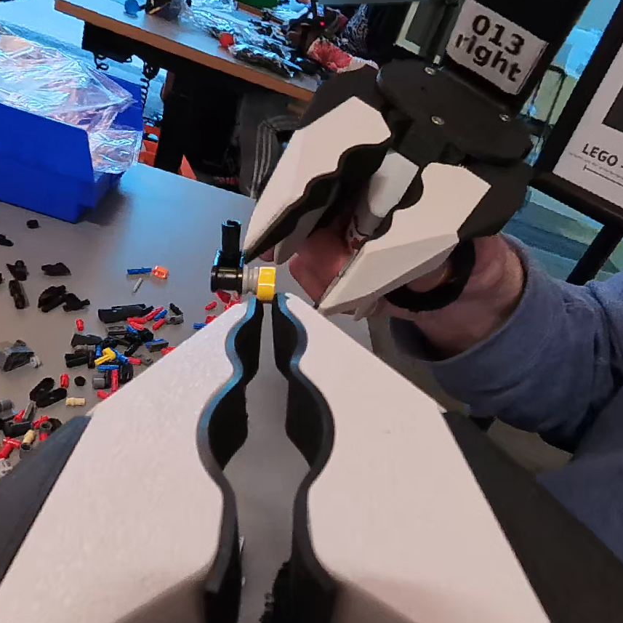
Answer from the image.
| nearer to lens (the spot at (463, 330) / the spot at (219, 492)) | the spot at (219, 492) |
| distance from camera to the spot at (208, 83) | 69.2 inches |
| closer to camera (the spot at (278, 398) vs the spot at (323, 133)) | the spot at (323, 133) |
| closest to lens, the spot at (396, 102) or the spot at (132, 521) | the spot at (132, 521) |
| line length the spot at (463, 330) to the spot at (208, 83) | 62.8 inches |
